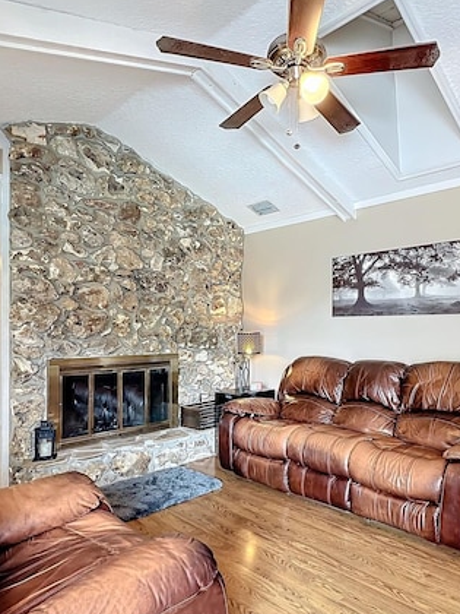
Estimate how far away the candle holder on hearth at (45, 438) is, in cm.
349.0
